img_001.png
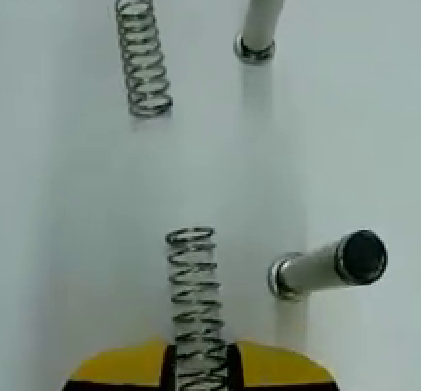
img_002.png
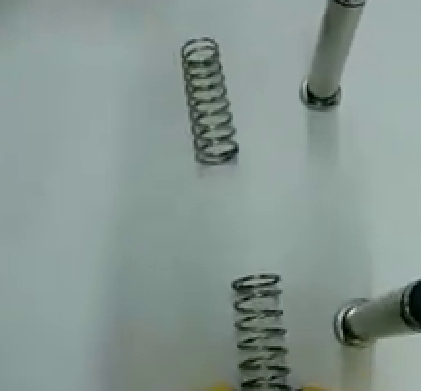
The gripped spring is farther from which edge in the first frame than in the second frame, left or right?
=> Right.
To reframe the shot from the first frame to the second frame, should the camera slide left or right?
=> Left.
